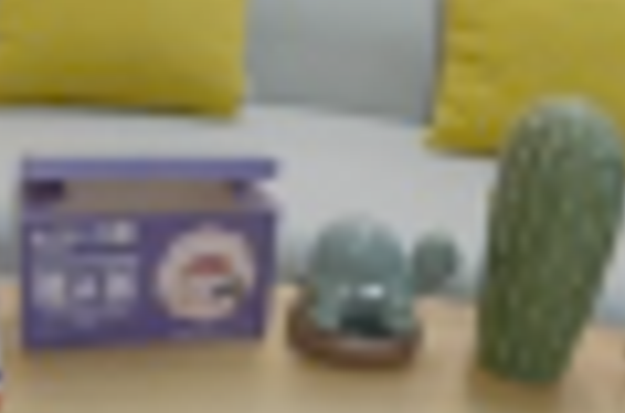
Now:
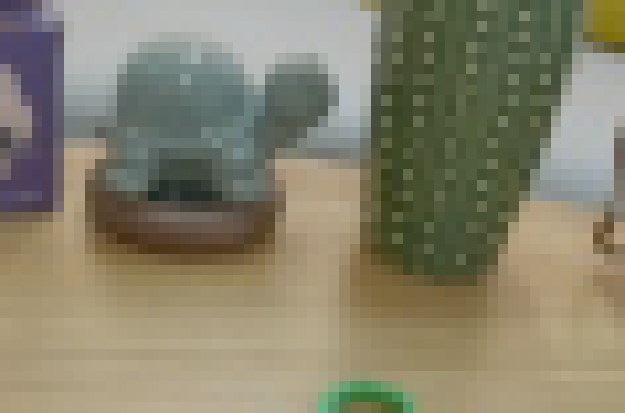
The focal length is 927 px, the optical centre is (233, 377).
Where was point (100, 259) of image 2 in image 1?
[301, 369]
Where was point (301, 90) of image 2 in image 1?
[438, 255]
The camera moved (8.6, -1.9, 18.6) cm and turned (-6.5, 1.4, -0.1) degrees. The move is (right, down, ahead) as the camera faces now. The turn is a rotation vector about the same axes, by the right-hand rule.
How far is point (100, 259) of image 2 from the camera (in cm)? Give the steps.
In image 1: (301, 369)
Lens distortion: small
With the camera's turn undone = (301, 369) rotated by (6.5, -1.4, 0.1) degrees = (279, 263)
Parallax in x = 279 - 100 = 179 px
Pixels from centre = 279 - 233 = 46 px
Depth = (focal length * move right - pixels from centre * move ahead) / parallax = (927 * 8.6 - 46 * 18.6) / 179 = (7972.2 - 855.6) / 179 = 7116.6 / 179 = 39.8 cm
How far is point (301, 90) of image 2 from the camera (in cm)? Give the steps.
In image 1: (438, 255)
Lens distortion: too large to triangulate
Estimated depth ≈ 37.6 cm
